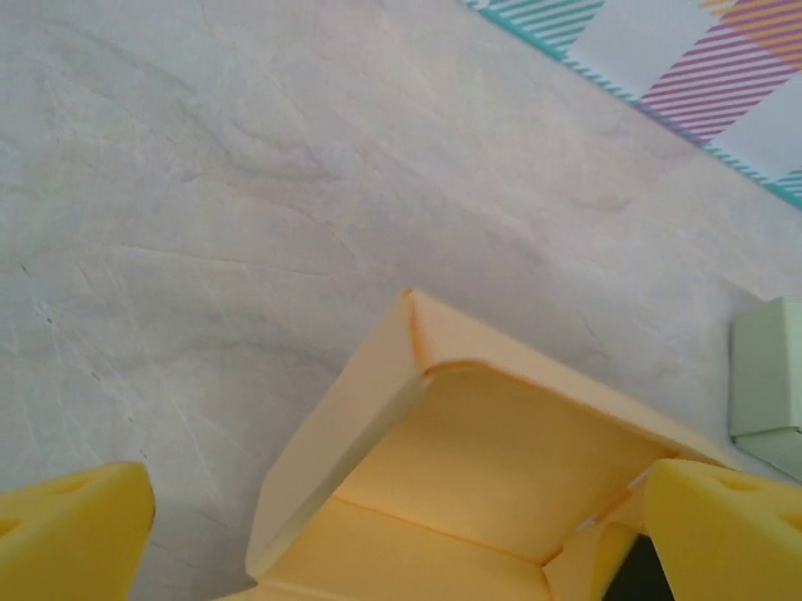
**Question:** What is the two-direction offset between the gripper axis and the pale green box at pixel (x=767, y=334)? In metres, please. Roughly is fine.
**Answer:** right: 0.26 metres / down: 0.10 metres

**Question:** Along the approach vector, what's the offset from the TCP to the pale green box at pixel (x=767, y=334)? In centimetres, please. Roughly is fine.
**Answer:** 22 centimetres

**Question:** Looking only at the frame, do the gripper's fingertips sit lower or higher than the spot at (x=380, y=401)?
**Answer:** lower

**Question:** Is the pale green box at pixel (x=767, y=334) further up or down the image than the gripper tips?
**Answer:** up

